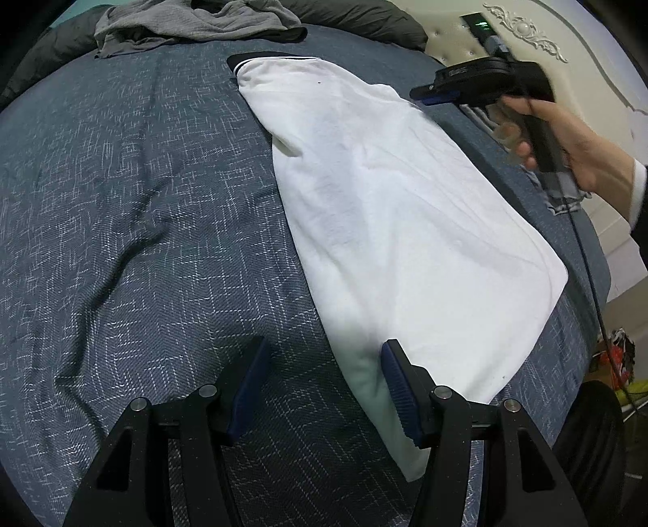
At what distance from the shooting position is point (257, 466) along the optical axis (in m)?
0.08

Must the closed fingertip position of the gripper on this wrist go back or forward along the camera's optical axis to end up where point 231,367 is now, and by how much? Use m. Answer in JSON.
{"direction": "back", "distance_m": 0.044}

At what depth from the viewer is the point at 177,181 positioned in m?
0.14

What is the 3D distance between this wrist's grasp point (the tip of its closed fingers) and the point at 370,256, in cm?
5.5

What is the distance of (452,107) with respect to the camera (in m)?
0.41

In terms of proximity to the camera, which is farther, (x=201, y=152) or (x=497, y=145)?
(x=497, y=145)

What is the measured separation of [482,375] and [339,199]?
14.0cm

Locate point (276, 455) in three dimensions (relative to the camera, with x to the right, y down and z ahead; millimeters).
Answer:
(-20, 75, 87)

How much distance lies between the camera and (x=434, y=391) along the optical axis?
7.4cm

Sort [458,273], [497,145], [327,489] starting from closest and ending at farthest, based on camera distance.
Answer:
[327,489] → [458,273] → [497,145]

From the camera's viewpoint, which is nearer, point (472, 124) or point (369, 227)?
point (369, 227)

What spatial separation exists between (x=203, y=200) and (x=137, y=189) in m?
0.05

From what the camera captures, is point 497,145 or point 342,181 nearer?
point 342,181

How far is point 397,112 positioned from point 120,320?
0.991 ft

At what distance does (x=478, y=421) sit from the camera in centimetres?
6.1

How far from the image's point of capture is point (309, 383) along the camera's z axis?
0.11 metres

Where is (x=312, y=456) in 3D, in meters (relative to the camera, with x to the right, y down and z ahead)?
(-0.004, 0.077, 0.091)

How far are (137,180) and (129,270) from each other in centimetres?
6.7

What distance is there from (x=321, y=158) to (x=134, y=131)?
16.1 cm

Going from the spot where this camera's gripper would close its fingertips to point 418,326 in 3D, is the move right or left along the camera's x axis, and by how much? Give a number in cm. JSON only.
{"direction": "right", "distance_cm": 5.3}

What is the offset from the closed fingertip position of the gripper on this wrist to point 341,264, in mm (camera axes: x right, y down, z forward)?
(10, -43, 2)

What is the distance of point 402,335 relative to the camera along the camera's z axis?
12.6cm

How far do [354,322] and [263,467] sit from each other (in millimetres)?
81

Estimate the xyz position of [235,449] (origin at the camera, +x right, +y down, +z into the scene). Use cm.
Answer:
(-3.7, 7.1, 8.4)

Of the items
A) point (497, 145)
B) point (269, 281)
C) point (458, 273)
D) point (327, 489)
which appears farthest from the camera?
point (497, 145)

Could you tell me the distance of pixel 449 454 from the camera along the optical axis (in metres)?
0.05

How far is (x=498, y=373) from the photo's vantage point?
12.3 cm
